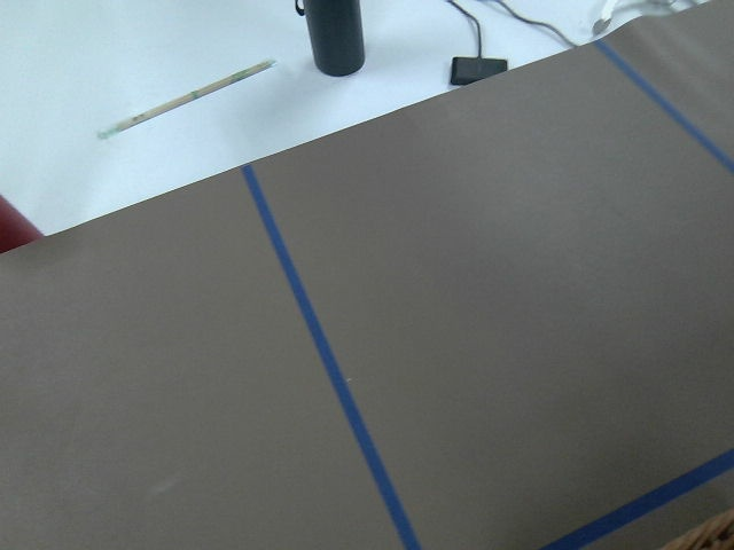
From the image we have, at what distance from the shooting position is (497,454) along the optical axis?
37.2 cm

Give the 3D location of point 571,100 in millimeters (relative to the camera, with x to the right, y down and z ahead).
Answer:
(203, -176, 529)

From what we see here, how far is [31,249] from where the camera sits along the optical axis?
48.7cm

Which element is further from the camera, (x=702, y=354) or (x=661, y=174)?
(x=661, y=174)

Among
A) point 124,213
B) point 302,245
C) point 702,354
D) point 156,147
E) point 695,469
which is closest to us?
point 695,469

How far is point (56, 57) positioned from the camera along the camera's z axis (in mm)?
778

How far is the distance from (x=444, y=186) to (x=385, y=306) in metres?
0.13

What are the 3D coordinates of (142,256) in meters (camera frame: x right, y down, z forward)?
(-0.200, -0.019, 0.475)

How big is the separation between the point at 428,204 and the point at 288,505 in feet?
0.90

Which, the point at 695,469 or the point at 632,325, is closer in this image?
the point at 695,469

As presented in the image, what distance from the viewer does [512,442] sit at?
375 mm

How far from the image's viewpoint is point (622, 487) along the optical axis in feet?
1.17

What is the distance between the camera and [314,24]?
673 millimetres

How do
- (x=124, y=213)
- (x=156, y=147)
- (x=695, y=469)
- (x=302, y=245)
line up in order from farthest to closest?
(x=156, y=147), (x=124, y=213), (x=302, y=245), (x=695, y=469)

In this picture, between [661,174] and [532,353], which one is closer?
[532,353]

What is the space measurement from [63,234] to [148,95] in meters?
0.31

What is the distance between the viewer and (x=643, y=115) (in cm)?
51.2

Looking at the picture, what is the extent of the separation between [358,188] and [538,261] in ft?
0.57

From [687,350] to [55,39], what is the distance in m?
0.91

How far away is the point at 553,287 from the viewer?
1.415 feet

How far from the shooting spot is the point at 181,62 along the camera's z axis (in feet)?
2.47

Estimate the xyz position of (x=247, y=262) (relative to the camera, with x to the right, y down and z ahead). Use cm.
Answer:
(-10.4, -1.3, 46.3)

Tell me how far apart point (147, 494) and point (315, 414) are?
13.0cm
